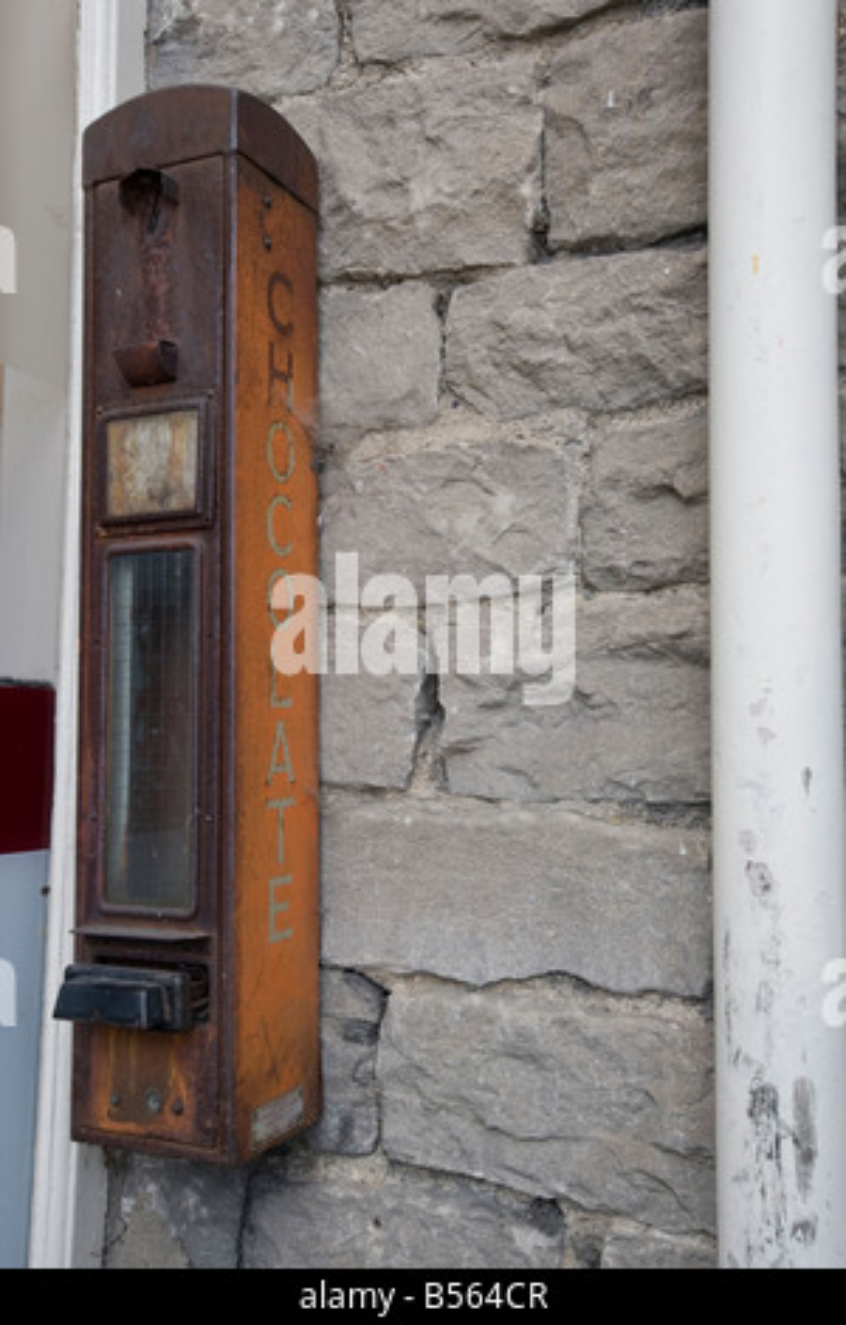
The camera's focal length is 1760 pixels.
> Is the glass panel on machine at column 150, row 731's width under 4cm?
No
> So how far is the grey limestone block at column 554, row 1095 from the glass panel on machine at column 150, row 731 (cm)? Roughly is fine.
43cm
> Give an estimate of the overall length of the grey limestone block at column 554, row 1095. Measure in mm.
272mm
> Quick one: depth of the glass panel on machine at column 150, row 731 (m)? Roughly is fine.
1.38m
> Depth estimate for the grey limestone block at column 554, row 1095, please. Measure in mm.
1397mm
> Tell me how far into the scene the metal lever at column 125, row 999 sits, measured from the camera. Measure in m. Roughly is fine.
1.33m
